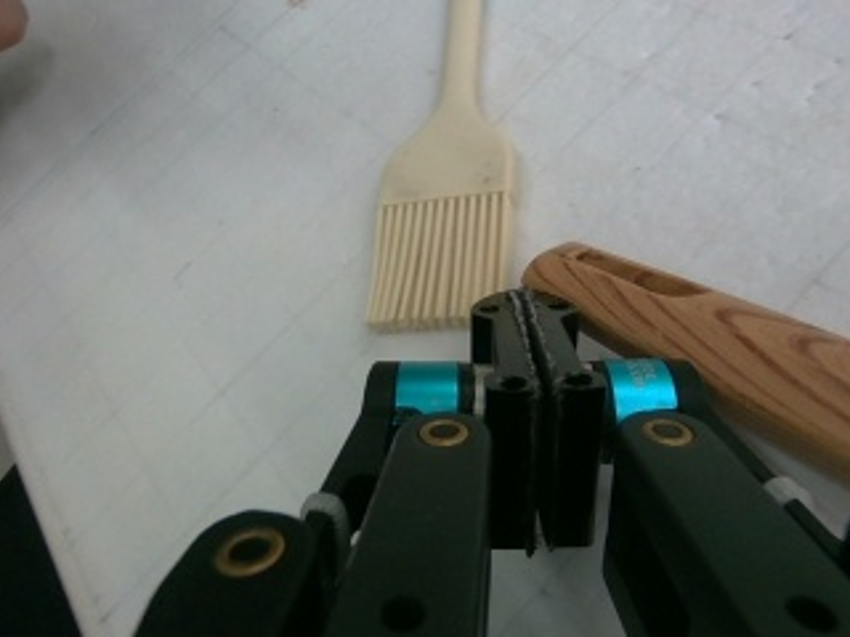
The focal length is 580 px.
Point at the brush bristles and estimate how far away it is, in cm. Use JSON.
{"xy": [447, 240], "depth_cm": 12.0}
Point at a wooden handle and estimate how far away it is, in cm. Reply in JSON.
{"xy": [803, 386], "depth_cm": 8.7}
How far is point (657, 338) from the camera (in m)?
0.094
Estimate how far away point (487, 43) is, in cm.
15.3
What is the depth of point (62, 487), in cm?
13.6
